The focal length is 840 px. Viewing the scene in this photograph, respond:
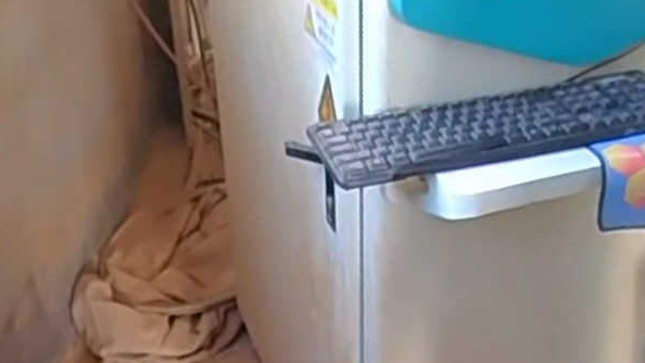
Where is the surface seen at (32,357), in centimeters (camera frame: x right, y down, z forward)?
(-62.6, 37.8, 182.4)

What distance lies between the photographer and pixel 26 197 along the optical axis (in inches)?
72.37

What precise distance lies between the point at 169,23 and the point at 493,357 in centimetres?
191.0

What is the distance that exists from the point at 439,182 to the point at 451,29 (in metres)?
0.176

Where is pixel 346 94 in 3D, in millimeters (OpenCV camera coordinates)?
(29, -104, 995)

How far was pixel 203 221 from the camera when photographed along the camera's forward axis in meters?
2.474

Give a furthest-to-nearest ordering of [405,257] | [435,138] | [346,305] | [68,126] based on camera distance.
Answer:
[68,126] → [346,305] → [405,257] → [435,138]

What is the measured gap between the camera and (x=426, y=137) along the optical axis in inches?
35.38

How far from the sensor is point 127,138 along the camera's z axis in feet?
8.340

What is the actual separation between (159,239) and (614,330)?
4.653 feet

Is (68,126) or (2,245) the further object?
(68,126)

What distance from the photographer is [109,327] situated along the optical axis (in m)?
2.055

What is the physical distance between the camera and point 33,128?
1874mm

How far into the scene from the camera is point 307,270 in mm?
1322

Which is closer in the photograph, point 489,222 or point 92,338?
point 489,222

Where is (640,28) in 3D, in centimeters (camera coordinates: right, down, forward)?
(37.5, -18.0, 98.3)

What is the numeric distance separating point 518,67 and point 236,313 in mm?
1355

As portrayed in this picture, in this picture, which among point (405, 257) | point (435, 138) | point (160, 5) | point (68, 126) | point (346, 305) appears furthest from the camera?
point (160, 5)

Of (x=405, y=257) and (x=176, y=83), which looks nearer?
(x=405, y=257)

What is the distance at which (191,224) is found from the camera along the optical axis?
2461 millimetres

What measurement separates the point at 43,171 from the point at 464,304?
45.69 inches

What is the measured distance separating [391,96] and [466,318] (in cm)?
37.0

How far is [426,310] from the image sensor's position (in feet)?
3.663
